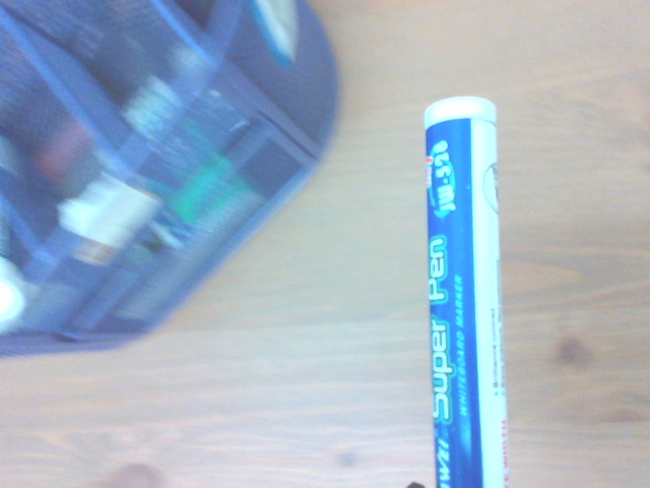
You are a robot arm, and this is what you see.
Estimate depth: the surface at x=264, y=220. A rough figure will do. Spell it out. twenty-seven centimetres
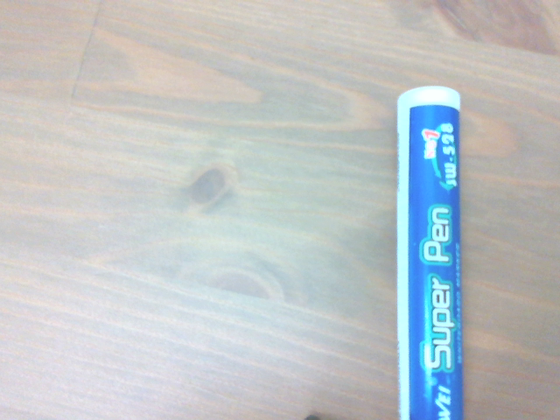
Estimate depth: the surface at x=118, y=124. A rough figure will do. Spell it out. seventeen centimetres
